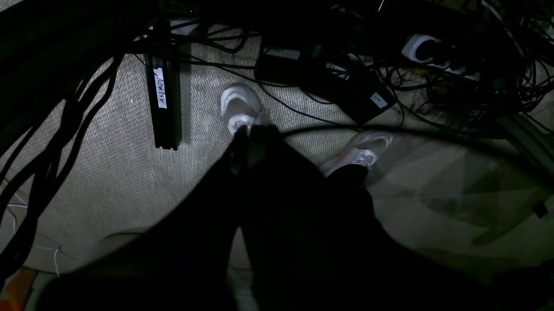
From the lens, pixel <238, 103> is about 269 mm away.
